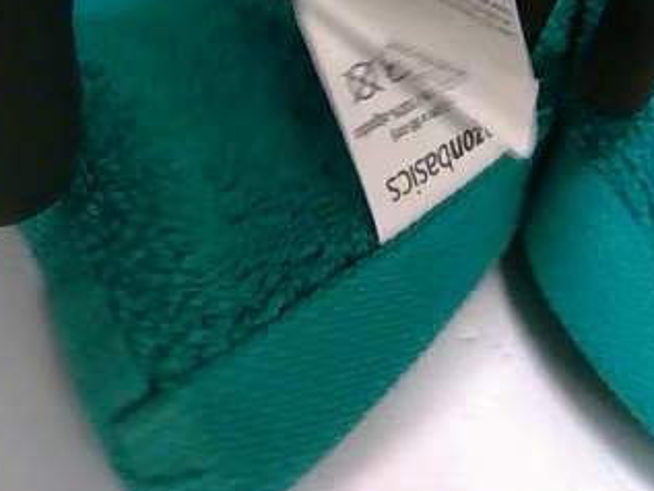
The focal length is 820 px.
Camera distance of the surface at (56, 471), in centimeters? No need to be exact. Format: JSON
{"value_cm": 10}
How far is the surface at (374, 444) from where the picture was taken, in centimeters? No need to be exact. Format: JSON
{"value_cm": 12}
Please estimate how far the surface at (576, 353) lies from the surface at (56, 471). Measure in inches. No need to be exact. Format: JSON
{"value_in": 4}
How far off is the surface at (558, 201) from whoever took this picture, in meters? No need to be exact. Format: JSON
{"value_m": 0.16}
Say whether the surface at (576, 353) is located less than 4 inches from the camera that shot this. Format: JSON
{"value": false}
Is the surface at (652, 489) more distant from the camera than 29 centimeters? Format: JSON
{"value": false}
